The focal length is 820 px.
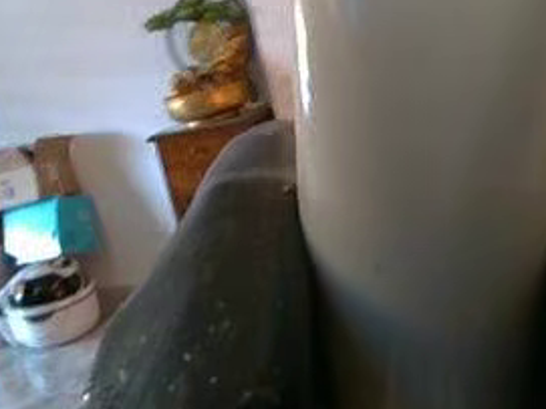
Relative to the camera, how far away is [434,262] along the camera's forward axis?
0.205 feet

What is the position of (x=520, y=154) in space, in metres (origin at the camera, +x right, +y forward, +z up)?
(0.018, 0.059, 0.004)

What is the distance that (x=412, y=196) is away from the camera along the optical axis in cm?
6.0

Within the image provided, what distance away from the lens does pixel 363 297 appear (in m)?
0.066

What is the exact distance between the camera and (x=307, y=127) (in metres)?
0.063

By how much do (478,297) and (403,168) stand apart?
0.041 ft

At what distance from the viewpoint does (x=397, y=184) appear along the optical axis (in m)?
0.060

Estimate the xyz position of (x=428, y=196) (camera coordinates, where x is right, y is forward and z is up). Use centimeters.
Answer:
(1.2, 6.0, 0.1)

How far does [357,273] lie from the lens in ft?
0.213

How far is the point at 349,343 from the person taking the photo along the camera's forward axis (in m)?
0.068

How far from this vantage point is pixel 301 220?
69 mm

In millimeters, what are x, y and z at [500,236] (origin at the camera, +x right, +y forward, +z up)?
(17, 62, -2)

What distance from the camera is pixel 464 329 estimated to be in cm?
6.5
